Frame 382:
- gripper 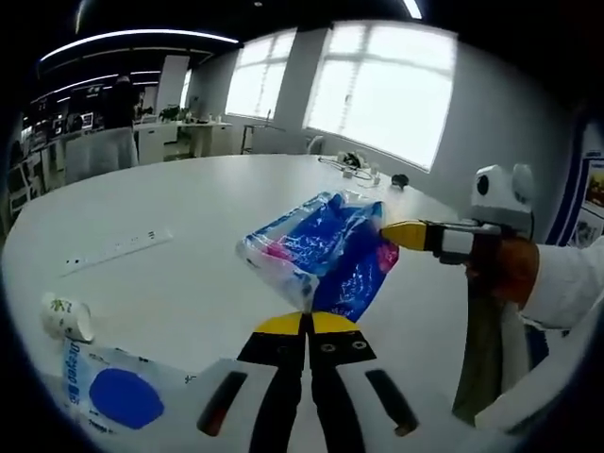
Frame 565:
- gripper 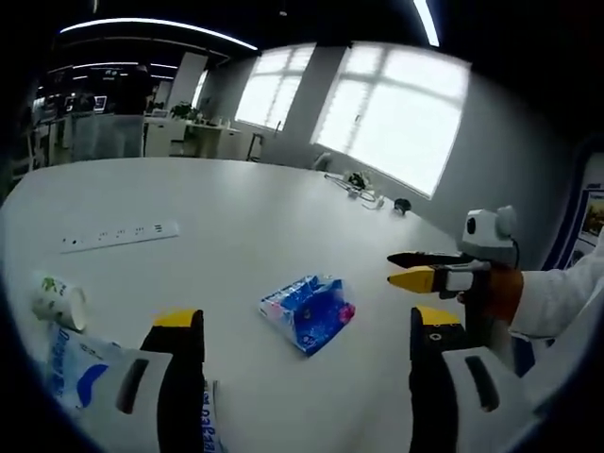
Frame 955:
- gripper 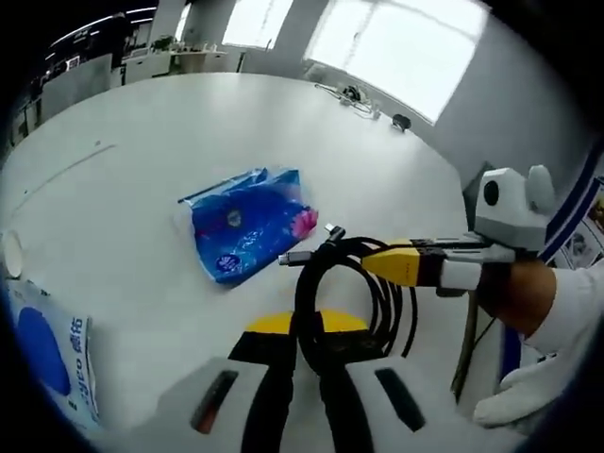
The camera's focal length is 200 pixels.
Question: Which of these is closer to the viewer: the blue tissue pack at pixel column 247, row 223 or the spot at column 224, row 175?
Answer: The blue tissue pack at pixel column 247, row 223.

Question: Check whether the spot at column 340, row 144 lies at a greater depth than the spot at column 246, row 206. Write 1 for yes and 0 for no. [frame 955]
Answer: 1

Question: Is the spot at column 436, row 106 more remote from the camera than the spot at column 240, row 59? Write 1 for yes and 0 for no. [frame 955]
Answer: 0

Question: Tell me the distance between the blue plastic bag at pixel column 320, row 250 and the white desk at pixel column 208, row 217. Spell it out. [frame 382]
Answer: Thirty-eight centimetres.

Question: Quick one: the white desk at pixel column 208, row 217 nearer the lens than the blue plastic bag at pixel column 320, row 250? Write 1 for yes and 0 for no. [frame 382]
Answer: 0

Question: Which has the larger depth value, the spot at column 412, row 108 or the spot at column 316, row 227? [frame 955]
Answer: The spot at column 412, row 108.

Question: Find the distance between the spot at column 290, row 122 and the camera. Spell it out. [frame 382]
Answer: Two hundred sixty-four centimetres.

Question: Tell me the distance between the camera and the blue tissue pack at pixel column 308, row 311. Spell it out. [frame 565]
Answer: Twenty-six centimetres.

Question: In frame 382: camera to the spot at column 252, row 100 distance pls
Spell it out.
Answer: Three hundred ten centimetres.

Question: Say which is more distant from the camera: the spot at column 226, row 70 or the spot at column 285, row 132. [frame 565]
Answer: The spot at column 226, row 70.

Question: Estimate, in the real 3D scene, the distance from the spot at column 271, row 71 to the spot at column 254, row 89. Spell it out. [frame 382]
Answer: Fifty centimetres.

